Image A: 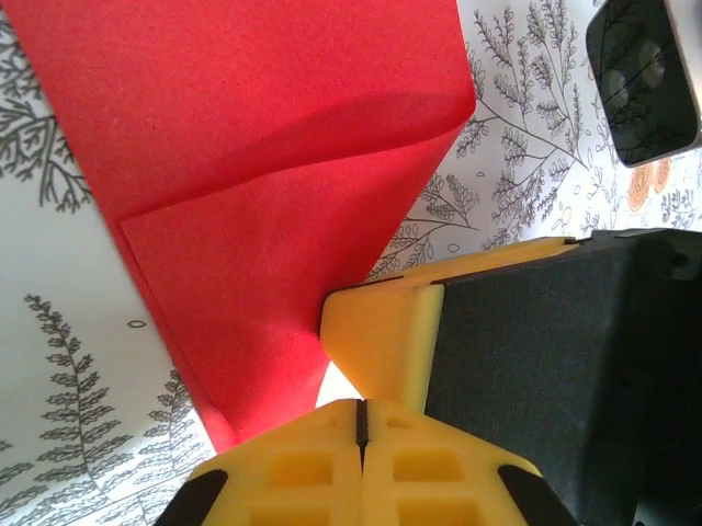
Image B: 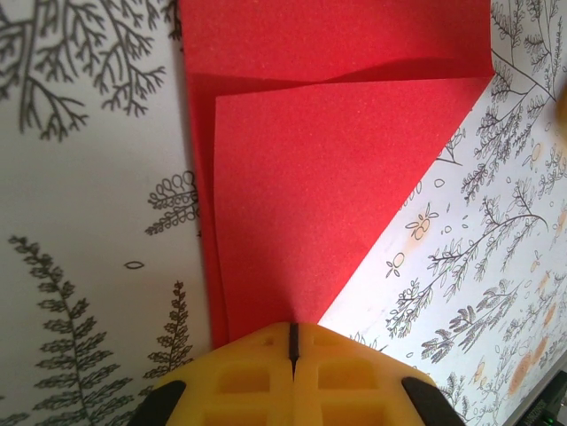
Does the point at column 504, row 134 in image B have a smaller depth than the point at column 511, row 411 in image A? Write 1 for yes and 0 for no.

0

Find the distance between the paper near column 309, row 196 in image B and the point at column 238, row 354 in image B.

Roughly 3.9 centimeters

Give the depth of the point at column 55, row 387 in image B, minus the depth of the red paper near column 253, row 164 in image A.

-3.3 centimeters

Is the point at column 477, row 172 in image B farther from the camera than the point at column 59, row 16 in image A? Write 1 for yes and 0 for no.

1

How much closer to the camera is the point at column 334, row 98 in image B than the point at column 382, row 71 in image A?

3.0 centimeters

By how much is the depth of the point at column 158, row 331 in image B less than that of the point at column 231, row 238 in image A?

2.2 centimeters

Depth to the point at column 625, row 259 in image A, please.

Roughly 7.6 centimeters

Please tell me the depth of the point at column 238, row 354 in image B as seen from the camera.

Roughly 7.3 centimeters

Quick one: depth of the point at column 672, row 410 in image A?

Roughly 7.9 centimeters

